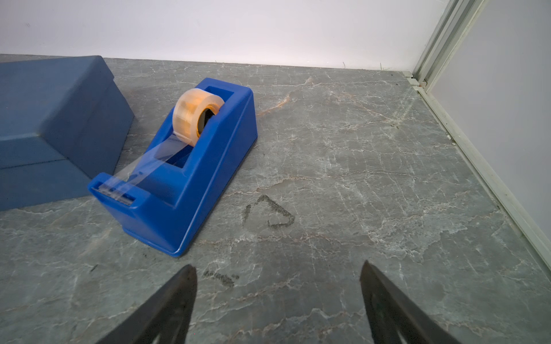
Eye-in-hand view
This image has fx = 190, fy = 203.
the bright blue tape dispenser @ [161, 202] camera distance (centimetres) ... 12.8
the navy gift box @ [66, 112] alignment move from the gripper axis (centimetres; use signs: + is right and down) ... (-17.8, -5.1)
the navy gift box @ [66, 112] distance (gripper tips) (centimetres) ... 21.2
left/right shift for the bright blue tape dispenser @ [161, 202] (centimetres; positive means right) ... -7.6
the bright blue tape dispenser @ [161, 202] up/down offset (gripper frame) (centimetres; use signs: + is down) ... -0.9
